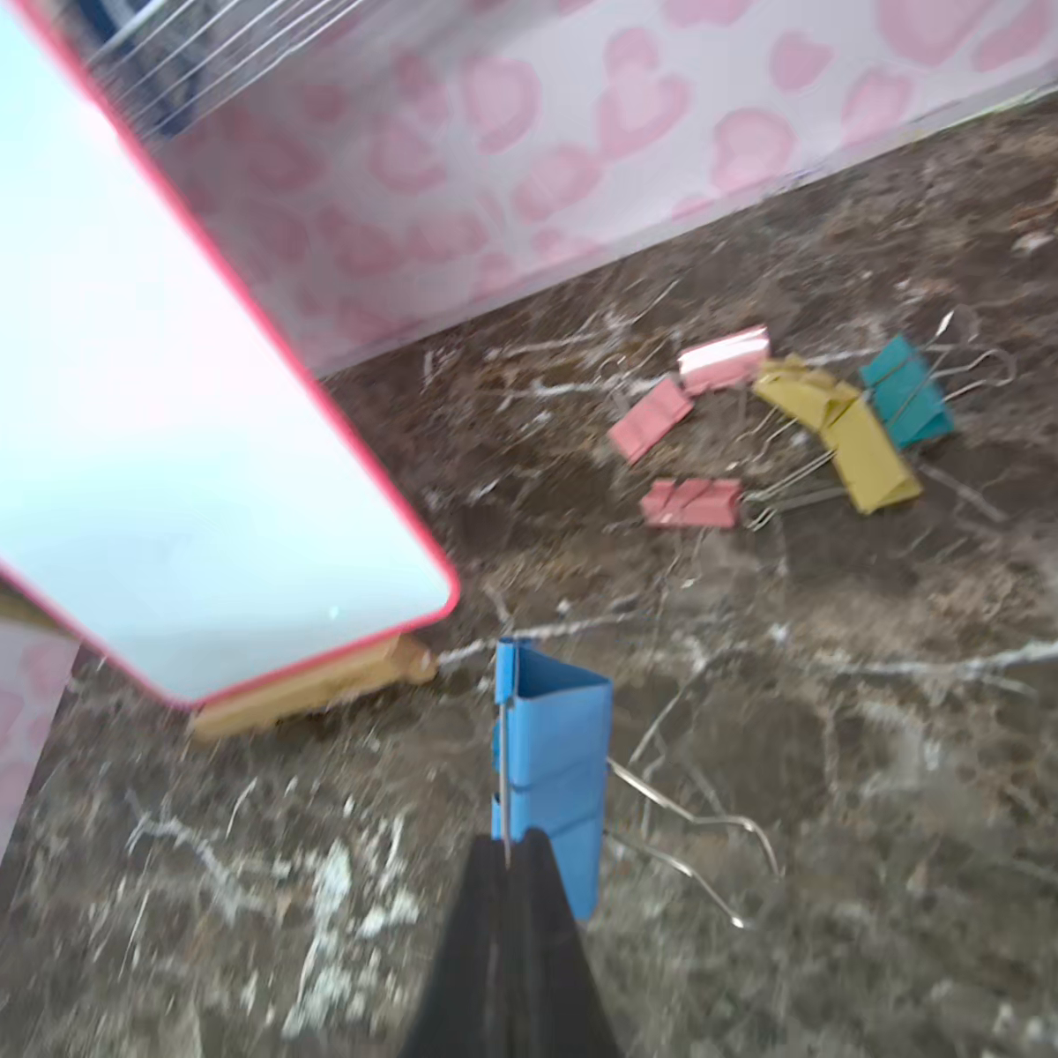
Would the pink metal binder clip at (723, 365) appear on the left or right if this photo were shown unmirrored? right
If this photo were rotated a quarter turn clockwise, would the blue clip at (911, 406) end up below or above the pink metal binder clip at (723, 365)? below
